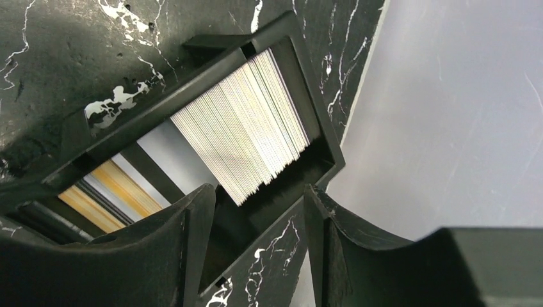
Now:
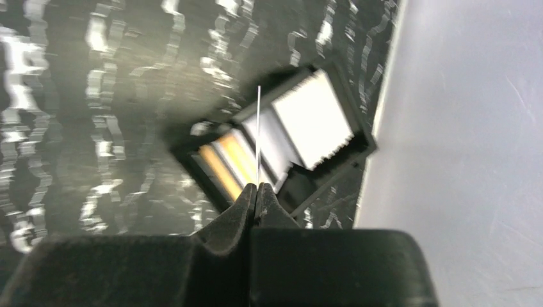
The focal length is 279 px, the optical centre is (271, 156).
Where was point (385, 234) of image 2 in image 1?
on the gripper
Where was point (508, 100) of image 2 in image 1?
[522, 102]
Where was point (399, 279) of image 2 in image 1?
on the gripper
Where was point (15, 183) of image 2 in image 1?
out of view
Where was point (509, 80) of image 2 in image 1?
[527, 77]
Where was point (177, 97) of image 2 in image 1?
[49, 54]
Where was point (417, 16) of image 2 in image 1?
out of view
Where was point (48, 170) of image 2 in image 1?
out of view
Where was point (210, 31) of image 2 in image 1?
out of view
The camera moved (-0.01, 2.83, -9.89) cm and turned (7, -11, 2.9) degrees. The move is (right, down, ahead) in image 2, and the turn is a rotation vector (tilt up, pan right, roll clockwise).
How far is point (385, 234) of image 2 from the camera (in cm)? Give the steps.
In image 1: it moves with the camera, so can't triangulate
Estimated depth ≈ 3.4 cm
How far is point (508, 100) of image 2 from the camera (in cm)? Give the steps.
In image 1: (522, 102)
Lens distortion: small
Corrected for the turn = (522, 102) rotated by (-7, 11, -2.9) degrees = (630, 112)
Parallax in x = 630 - 508 = 122 px
Pixels from centre = 630 - 271 = 359 px
Depth = (focal length × move right - pixels from centre × move ahead) / parallax = (279 × (-0.01) - 359 × (-9.89)) / 122 = (-2.79 - (-3550.51)) / 122 = 3547.72 / 122 = 29.1 cm
